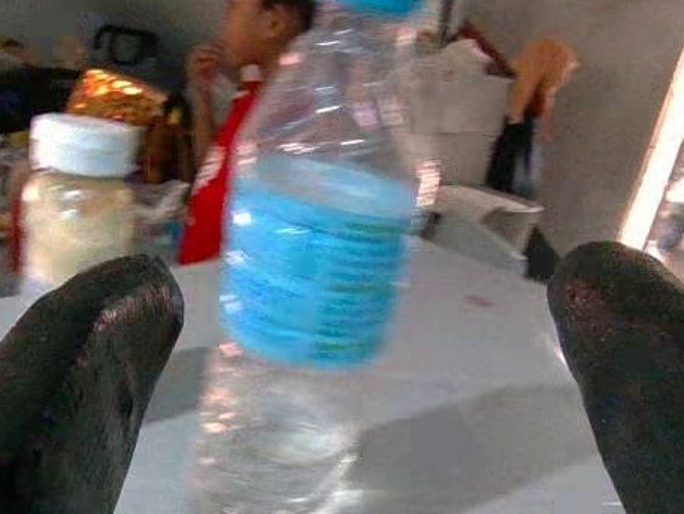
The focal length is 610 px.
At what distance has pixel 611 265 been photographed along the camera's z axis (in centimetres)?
9.1

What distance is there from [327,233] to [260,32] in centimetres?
82.1

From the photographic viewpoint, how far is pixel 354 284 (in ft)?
0.571

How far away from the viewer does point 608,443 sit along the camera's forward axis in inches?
3.42

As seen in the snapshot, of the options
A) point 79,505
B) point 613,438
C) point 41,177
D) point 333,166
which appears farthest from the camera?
point 41,177

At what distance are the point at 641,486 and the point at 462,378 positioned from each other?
33.7 cm

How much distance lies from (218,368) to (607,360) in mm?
146

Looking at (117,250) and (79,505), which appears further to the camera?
(117,250)

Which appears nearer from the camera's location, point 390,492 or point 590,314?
point 590,314

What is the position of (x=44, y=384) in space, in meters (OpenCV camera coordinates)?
(-0.030, 0.013, 0.060)

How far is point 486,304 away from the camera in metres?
0.569

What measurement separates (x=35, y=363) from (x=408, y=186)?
0.411ft

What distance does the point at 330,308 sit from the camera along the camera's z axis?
0.175m

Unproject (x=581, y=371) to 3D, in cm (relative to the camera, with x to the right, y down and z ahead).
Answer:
(3.6, 1.7, 9.3)

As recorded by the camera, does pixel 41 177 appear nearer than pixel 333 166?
No

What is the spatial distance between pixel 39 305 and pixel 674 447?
7.8 centimetres

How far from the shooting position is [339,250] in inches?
6.69

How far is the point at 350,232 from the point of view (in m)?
0.169

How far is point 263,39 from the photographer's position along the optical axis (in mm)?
915

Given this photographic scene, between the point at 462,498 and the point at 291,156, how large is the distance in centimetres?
20.0

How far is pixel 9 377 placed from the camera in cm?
6.1

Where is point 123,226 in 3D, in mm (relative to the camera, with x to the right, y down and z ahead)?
(-92, -13, 249)

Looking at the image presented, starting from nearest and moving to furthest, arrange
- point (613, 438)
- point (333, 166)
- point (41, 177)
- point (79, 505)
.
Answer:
point (79, 505), point (613, 438), point (333, 166), point (41, 177)
